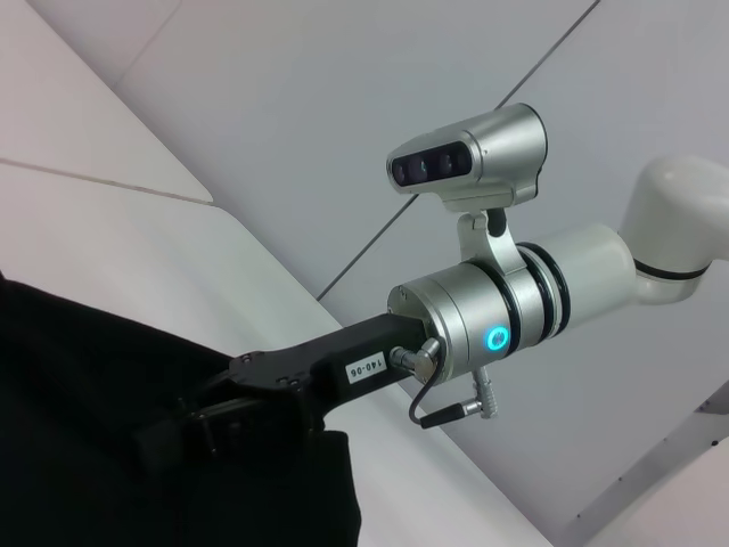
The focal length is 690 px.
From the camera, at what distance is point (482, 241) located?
407mm

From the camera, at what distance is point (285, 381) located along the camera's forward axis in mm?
340

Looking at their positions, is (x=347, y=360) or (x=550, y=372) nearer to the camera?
(x=347, y=360)

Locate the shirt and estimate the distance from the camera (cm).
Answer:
(92, 433), 33.0 cm

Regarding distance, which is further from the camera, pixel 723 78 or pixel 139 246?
pixel 723 78

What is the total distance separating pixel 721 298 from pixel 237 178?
578 mm

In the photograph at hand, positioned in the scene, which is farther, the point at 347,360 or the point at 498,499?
the point at 498,499

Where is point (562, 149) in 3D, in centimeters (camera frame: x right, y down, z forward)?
(23.2, -14.5, 78.7)

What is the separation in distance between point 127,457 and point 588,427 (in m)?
0.602

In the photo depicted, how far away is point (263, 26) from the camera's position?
855 mm

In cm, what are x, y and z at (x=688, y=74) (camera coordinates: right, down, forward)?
(35.6, -21.8, 75.2)

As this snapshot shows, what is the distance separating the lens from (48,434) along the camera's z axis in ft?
1.022

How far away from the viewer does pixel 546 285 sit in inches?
15.97

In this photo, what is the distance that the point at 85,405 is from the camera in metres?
0.338

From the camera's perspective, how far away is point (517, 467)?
0.816m

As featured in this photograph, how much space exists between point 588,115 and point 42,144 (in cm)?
55.9

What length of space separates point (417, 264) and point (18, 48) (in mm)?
493

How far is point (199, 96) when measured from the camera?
88.1cm
